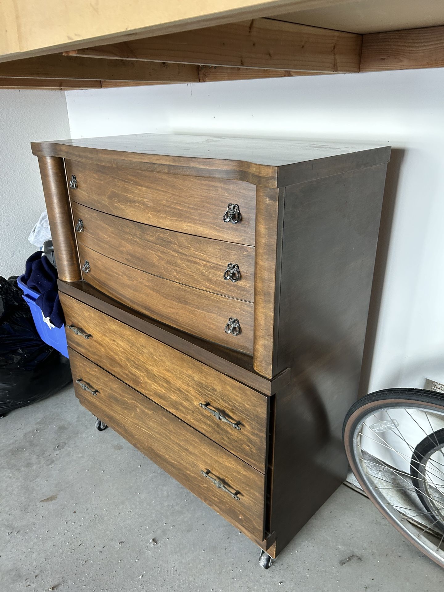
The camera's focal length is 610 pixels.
Give me the range from the camera to the blue plastic storage bin seen at (44,322). A rough figure will do. -> Approx. 8 ft.
Roughly how far is the blue plastic storage bin seen at (44,322) from the surface at (388,116) in the actual scene? A rough figure will do. -> Approx. 5 ft.
Where along the depth axis is the surface at (388,116), counting from the camera? A rough figure will do. -> Approx. 5 ft.
Check if the white cloth seen at (40,231) is closer to camera than the surface at (193,339). Yes or no? -> No.
Hey, which is nearer the camera, the antique hardwood dresser seen at (219,309) or the navy blue folded clothing seen at (44,286)? -> The antique hardwood dresser.
Work out how far the surface at (203,253) is from the camera's viewpoint. A rough figure will do. -> Approx. 5 ft.
